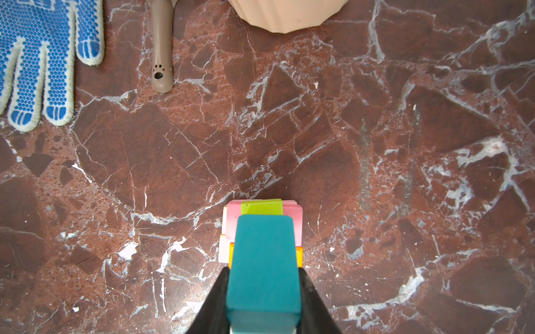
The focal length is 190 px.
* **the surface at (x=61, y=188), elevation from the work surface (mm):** 0
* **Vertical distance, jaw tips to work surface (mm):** 99
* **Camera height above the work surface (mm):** 194
